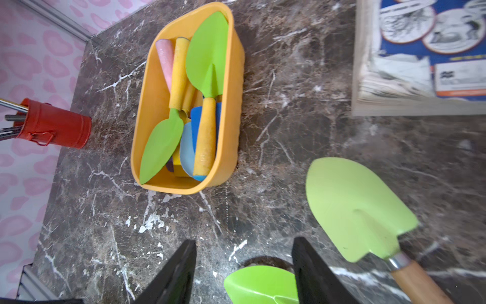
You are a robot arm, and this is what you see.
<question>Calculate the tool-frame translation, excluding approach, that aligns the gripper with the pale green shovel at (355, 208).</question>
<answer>Right by 4.6 inches and down by 1.5 inches.</answer>
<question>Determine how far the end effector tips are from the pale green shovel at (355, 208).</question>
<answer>5.5 inches.</answer>
